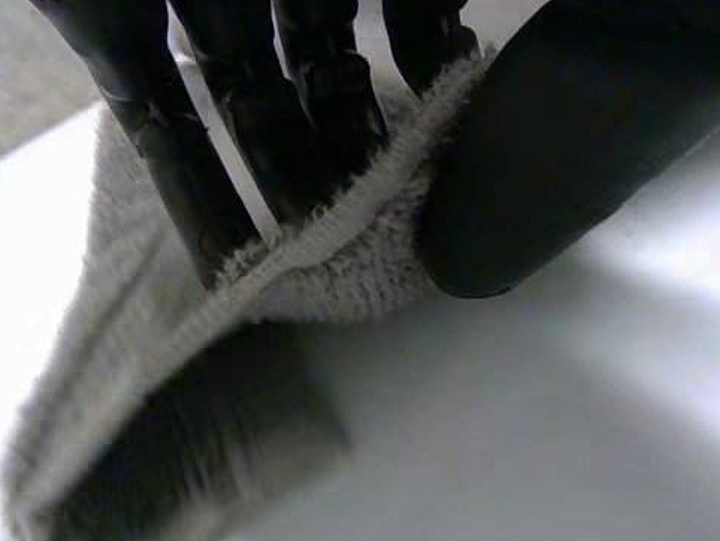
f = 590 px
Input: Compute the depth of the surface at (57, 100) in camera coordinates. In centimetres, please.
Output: 52.9
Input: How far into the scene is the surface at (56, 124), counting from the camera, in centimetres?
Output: 53.4
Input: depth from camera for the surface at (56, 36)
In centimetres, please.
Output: 51.2
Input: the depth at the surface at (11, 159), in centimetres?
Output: 50.3
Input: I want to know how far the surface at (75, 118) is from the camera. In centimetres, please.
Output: 52.4
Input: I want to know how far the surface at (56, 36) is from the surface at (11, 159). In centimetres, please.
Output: 11.0
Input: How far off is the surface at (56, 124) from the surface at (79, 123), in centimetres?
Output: 4.9
